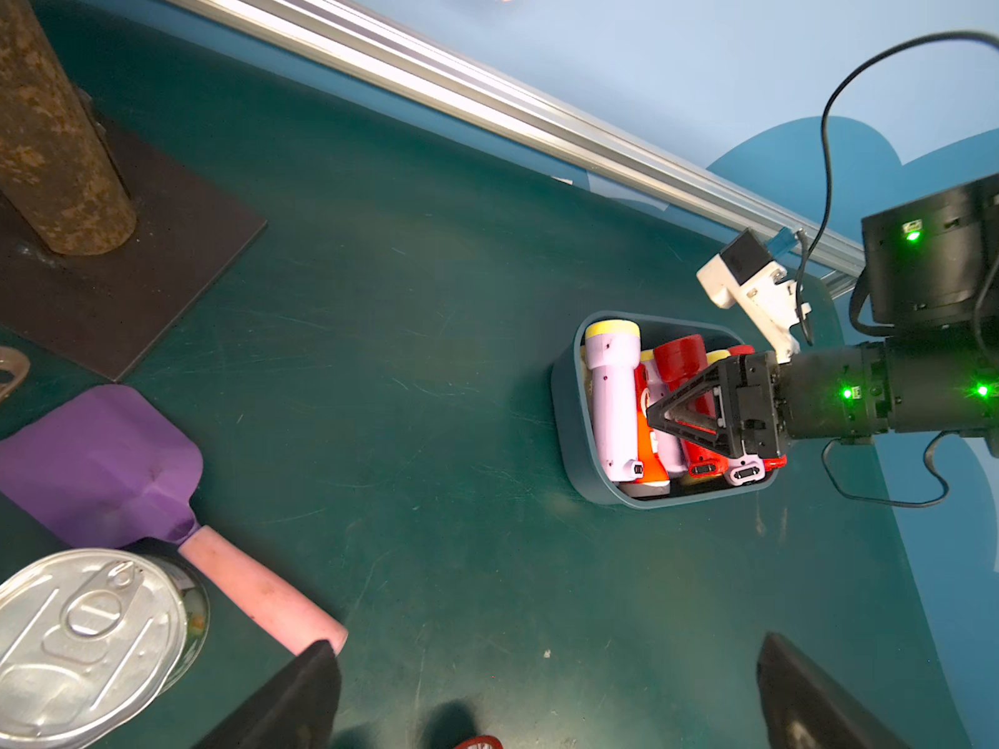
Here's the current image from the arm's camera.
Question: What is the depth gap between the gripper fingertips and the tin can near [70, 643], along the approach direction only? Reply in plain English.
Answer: Along the tool axis, the tin can near [70, 643] sits beyond the tool tip by 2.0 in.

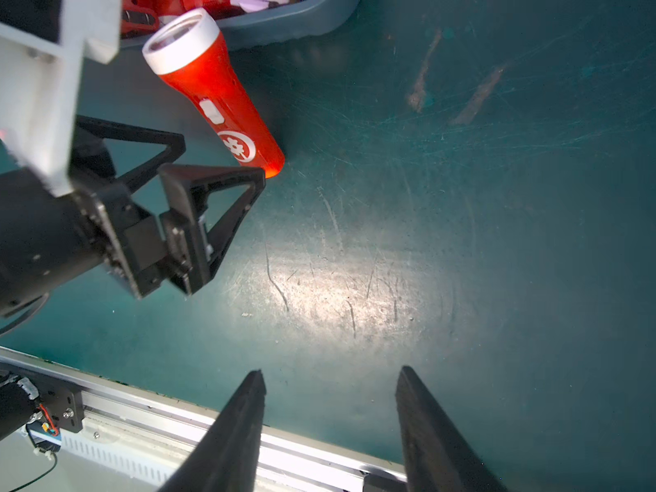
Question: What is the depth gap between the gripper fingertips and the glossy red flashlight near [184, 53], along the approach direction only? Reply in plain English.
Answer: Along the tool axis, the glossy red flashlight near [184, 53] sits beyond the tool tip by 4.8 in.

